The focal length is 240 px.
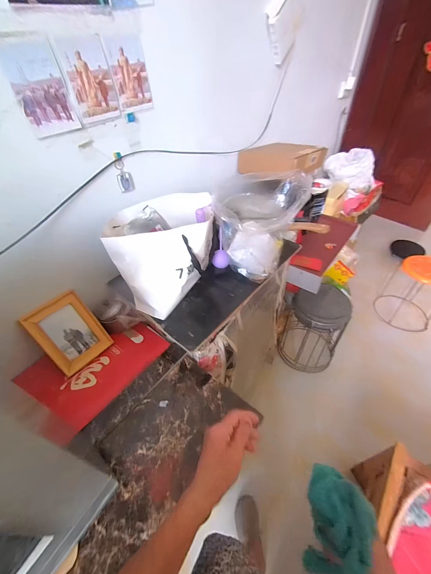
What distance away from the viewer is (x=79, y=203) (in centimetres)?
65.1

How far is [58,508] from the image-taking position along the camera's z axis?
37.6 centimetres

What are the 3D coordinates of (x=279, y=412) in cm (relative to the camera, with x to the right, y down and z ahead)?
(32.6, 64.3, 124.7)

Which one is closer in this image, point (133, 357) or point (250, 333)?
point (133, 357)

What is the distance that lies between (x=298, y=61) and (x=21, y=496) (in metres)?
1.976

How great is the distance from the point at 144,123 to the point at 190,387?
28.85 inches

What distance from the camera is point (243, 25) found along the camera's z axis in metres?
0.785

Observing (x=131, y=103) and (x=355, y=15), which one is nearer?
(x=131, y=103)

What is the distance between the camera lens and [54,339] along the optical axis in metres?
0.676

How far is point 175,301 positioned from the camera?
670 mm

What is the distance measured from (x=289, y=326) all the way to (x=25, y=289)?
1.373 meters

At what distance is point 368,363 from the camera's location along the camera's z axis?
1328 millimetres

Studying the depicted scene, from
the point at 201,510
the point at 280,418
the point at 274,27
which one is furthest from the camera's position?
the point at 280,418

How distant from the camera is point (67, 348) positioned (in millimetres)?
695

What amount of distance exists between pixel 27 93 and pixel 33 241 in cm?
29.4

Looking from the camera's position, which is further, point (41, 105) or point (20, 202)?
point (20, 202)

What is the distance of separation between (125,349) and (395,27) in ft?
9.351

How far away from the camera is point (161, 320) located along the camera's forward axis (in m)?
0.673

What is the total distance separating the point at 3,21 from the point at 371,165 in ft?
5.722

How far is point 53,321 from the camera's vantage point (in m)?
0.671

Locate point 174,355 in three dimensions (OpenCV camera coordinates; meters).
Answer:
(-0.118, 0.201, 0.708)

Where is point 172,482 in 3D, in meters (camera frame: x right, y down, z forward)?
(-0.088, 0.401, 0.496)

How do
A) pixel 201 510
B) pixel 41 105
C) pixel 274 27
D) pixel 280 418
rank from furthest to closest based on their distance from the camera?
pixel 280 418
pixel 274 27
pixel 41 105
pixel 201 510
